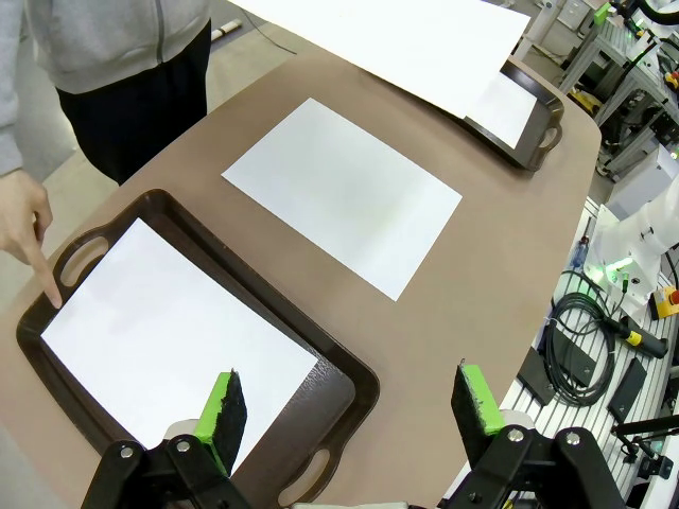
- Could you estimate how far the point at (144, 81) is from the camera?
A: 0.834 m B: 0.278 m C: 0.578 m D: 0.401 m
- C: 0.578 m
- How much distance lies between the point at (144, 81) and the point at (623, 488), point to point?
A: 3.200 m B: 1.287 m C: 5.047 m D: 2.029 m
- B: 1.287 m
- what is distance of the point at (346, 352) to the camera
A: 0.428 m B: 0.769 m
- A: 0.428 m
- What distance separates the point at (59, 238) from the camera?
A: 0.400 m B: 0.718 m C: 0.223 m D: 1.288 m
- D: 1.288 m
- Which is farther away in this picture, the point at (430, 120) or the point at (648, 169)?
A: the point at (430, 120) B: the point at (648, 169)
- B: the point at (648, 169)
